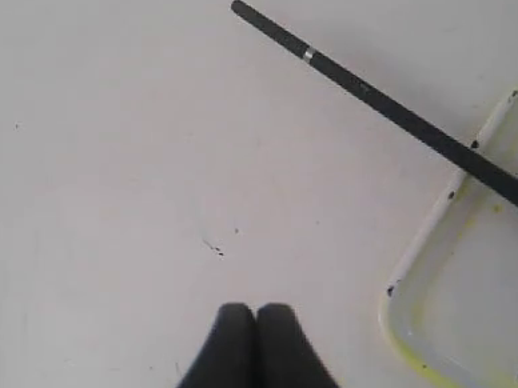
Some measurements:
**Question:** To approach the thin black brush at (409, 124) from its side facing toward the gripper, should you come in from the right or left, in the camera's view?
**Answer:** left

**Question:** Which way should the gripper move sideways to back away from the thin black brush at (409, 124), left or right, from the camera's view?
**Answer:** left

